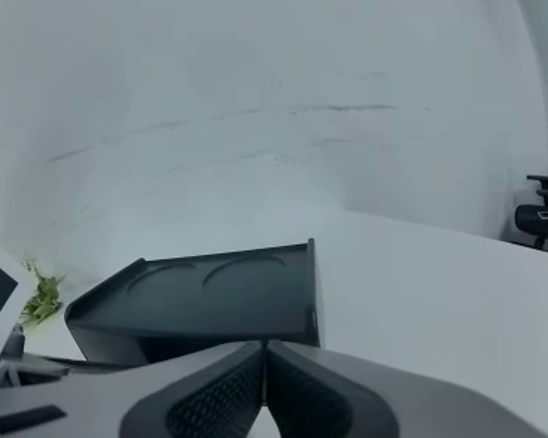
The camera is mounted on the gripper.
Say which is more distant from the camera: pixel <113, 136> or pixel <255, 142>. Pixel <255, 142>
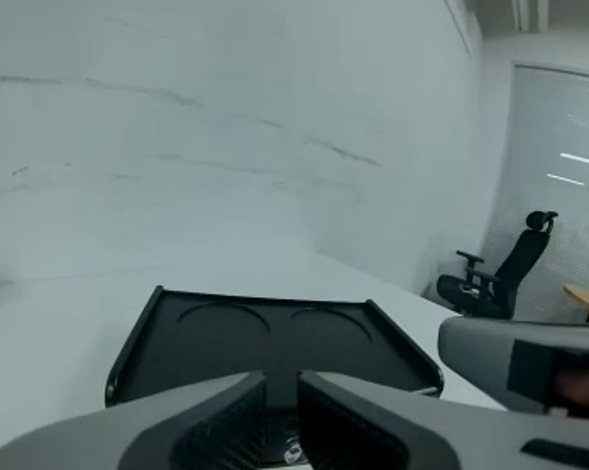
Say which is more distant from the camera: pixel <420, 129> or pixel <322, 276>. Pixel <420, 129>
